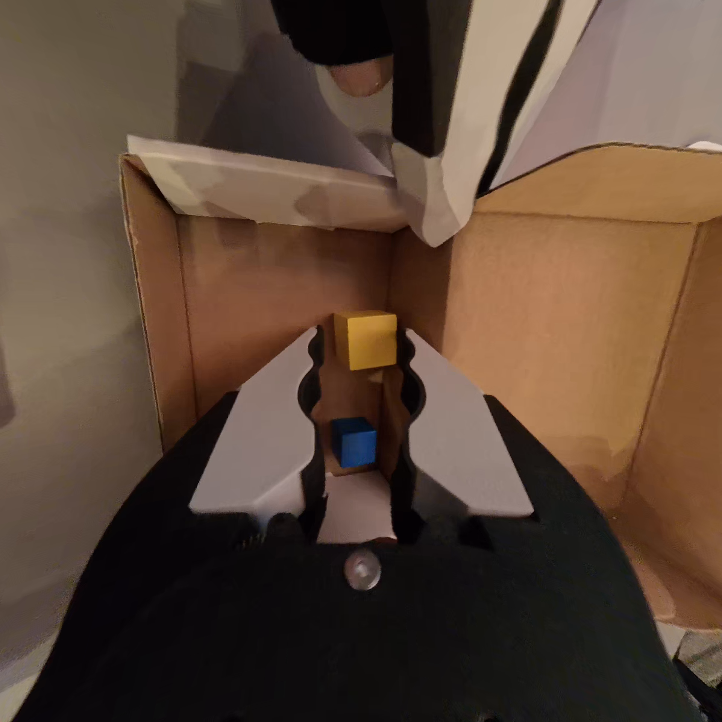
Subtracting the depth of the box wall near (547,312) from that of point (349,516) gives 1.2 in.
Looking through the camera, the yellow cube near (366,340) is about 5.6 in away.
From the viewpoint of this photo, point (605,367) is 5.4 in away.
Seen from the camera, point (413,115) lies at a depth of 2.5 in.
